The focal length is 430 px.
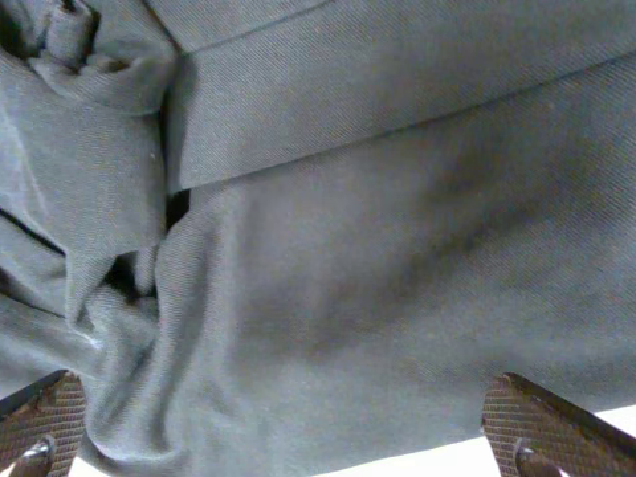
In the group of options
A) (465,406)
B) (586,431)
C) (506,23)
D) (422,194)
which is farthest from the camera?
(465,406)

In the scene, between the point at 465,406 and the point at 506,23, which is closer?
the point at 506,23

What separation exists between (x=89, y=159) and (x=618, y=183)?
15.7cm

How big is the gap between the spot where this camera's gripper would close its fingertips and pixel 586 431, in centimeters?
5.5

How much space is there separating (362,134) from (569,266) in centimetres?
7.6

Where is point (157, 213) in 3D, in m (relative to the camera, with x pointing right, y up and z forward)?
(-0.058, 0.009, 0.149)

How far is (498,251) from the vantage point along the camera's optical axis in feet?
0.47

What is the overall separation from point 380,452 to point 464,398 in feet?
0.15

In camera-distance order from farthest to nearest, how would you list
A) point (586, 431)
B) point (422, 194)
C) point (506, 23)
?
point (422, 194) > point (506, 23) > point (586, 431)

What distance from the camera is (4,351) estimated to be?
0.625ft

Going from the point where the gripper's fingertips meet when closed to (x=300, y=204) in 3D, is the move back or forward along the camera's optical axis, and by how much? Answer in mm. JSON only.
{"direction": "forward", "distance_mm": 59}

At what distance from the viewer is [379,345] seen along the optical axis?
0.17 meters

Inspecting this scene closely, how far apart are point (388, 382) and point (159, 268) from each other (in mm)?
100

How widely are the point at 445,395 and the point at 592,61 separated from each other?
0.12 meters

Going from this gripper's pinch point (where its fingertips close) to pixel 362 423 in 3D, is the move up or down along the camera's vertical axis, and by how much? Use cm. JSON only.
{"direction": "down", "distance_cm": 4.4}

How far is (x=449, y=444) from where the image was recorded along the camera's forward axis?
17.6cm

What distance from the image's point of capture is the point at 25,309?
0.643ft

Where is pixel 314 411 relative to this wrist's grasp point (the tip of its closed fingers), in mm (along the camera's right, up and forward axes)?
(6, -41, 93)

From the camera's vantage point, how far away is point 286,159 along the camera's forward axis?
0.486 ft

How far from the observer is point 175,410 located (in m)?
0.19

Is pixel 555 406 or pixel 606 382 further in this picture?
pixel 606 382

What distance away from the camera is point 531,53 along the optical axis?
0.12 meters

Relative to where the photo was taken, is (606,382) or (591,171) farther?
(606,382)

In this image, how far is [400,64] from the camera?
0.424 ft

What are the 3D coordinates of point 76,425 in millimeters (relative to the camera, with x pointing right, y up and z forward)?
(-53, -41, 90)

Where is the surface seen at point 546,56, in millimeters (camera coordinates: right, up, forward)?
(61, 49, 120)

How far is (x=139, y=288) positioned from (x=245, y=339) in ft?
0.16
